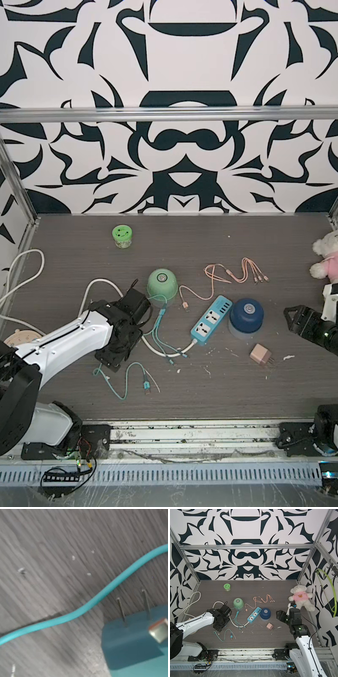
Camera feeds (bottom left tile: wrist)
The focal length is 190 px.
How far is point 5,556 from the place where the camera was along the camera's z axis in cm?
10.3

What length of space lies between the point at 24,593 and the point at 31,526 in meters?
0.03

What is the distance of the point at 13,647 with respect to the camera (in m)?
0.12

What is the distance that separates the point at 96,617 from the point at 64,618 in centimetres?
1.7

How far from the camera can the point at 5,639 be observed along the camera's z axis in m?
0.11

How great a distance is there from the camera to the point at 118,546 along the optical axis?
9.5 cm

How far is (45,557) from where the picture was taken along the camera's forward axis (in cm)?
10.1

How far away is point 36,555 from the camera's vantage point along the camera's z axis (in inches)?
4.00

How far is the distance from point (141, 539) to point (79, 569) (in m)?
0.03

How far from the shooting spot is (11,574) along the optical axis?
4.14 inches

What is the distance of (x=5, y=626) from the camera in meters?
0.11

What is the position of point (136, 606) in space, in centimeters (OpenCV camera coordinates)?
(3.0, 0.7, 10.1)

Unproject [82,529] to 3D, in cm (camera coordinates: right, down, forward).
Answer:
(0.0, -2.9, 9.6)

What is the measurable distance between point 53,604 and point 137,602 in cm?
4.6

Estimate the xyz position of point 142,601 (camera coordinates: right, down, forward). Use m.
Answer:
(0.033, 0.005, 0.100)

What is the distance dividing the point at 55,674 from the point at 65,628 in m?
0.03

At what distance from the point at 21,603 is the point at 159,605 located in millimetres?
75

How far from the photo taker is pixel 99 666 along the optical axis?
112 mm
